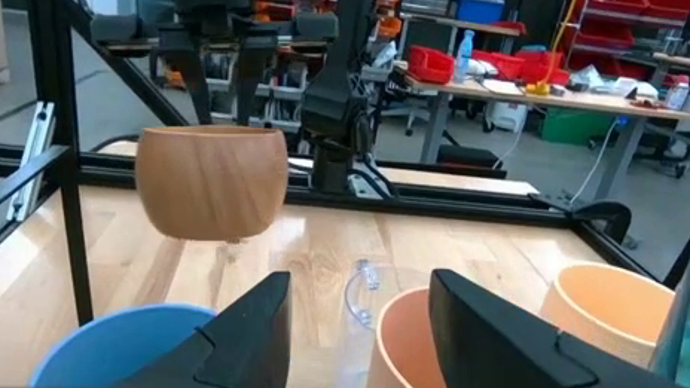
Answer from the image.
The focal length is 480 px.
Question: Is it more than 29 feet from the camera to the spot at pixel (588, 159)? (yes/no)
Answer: No.

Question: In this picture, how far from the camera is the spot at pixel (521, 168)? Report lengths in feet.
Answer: 11.3 feet.

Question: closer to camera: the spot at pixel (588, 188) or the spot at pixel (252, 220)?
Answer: The spot at pixel (252, 220).

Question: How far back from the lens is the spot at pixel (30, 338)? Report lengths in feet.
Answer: 1.2 feet.

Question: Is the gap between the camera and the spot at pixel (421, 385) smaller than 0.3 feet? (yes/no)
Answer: No.

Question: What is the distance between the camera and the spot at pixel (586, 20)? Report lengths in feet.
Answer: 12.8 feet.

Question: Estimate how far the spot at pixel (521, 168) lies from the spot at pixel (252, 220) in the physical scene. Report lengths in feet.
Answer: 11.2 feet.

